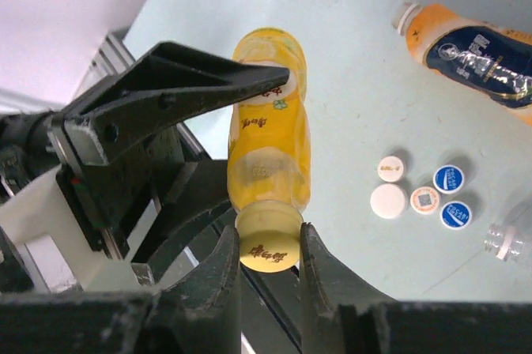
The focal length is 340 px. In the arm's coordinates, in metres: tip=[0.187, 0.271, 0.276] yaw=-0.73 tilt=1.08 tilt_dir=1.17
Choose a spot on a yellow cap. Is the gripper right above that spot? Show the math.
Yellow cap: pixel (268, 223)
Spot straight below the gripper: (400, 226)
Error right in the picture ≈ 0.004 m
Error up in the picture ≈ 0.003 m
Picture right, in the arm's axes = (cos(yaw), sin(yaw)) = (cos(-0.73), sin(-0.73)) = (0.745, -0.667)
Picture up, in the arm's axes = (-sin(yaw), cos(yaw)) = (0.667, 0.745)
Move = error right × picture right + error up × picture up = 0.004 × (0.745, -0.667) + 0.003 × (0.667, 0.745) = (0.005, 0.000) m
New position = tip + move = (0.187, 0.271) + (0.005, 0.000) = (0.192, 0.271) m
Distance to move = √(0.005² + 0.000²) = 0.005 m
Lined up (within 0.02 m)? 0.005 < 0.02, so yes
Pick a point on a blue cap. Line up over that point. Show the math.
Blue cap: pixel (457, 212)
Spot straight below the gripper: (400, 226)
Error right in the picture ≈ 0.058 m
Error up in the picture ≈ 0.013 m
Picture right, in the arm's axes = (cos(yaw), sin(yaw)) = (cos(-0.73), sin(-0.73)) = (0.745, -0.667)
Picture up, in the arm's axes = (-sin(yaw), cos(yaw)) = (0.667, 0.745)
Move = error right × picture right + error up × picture up = 0.058 × (0.745, -0.667) + 0.013 × (0.667, 0.745) = (0.052, -0.029) m
New position = tip + move = (0.187, 0.271) + (0.052, -0.029) = (0.239, 0.242) m
Distance to move = √(0.052² + (-0.029)²) = 0.060 m
Lined up before moving (within 0.02 m)? 0.060 ≥ 0.02, so no
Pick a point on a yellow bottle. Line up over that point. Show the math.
Yellow bottle: pixel (268, 146)
Spot straight below the gripper: (400, 226)
Error right in the picture ≈ -0.010 m
Error up in the picture ≈ 0.041 m
Picture right, in the arm's axes = (cos(yaw), sin(yaw)) = (cos(-0.73), sin(-0.73)) = (0.745, -0.667)
Picture up, in the arm's axes = (-sin(yaw), cos(yaw)) = (0.667, 0.745)
Move = error right × picture right + error up × picture up = -0.010 × (0.745, -0.667) + 0.041 × (0.667, 0.745) = (0.020, 0.037) m
New position = tip + move = (0.187, 0.271) + (0.020, 0.037) = (0.207, 0.308) m
Distance to move = √(0.020² + 0.037²) = 0.042 m
Lined up before moving (within 0.02 m)? 0.042 ≥ 0.02, so no
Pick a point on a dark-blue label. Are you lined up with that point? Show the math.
Dark-blue label: pixel (494, 63)
Spot straight below the gripper: (400, 226)
Error right in the picture ≈ 0.097 m
Error up in the picture ≈ 0.141 m
Picture right, in the arm's axes = (cos(yaw), sin(yaw)) = (cos(-0.73), sin(-0.73)) = (0.745, -0.667)
Picture up, in the arm's axes = (-sin(yaw), cos(yaw)) = (0.667, 0.745)
Move = error right × picture right + error up × picture up = 0.097 × (0.745, -0.667) + 0.141 × (0.667, 0.745) = (0.166, 0.040) m
New position = tip + move = (0.187, 0.271) + (0.166, 0.040) = (0.353, 0.311) m
Distance to move = √(0.166² + 0.040²) = 0.171 m
Lined up (within 0.02 m)? 0.171 ≥ 0.02, so no
